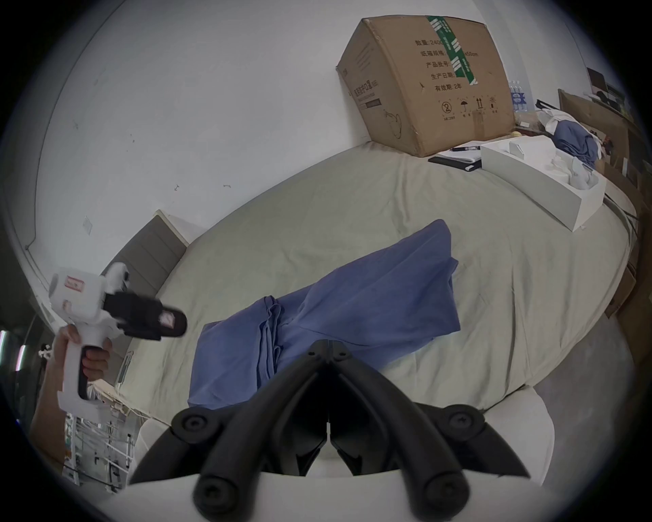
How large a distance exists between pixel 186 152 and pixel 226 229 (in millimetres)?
653

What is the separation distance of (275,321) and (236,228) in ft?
2.19

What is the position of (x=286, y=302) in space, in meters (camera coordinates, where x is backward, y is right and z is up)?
(-0.282, -0.059, -0.062)

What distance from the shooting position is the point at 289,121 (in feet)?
2.93

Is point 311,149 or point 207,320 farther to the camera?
point 311,149

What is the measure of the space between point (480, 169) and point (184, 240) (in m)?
1.74

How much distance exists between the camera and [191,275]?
0.67 m

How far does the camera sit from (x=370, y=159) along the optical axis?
0.68 meters

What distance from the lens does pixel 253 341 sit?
10.10 inches

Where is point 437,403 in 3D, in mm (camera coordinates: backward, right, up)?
(-129, 105, -133)

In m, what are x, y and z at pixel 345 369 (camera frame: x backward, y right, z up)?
(-0.074, 0.008, -0.046)

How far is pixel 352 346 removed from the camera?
0.19 metres

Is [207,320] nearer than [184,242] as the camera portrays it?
Yes

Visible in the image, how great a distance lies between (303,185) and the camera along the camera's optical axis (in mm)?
784

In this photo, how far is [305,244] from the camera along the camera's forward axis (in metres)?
0.42

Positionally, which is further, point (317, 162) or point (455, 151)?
point (317, 162)

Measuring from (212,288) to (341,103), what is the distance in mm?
1102

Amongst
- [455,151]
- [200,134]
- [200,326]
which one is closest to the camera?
[200,326]

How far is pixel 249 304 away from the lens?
358mm

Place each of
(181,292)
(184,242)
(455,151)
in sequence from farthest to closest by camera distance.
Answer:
(184,242), (181,292), (455,151)

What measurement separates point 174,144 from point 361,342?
1.46m

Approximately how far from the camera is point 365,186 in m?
0.50

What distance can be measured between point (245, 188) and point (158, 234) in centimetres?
71.8
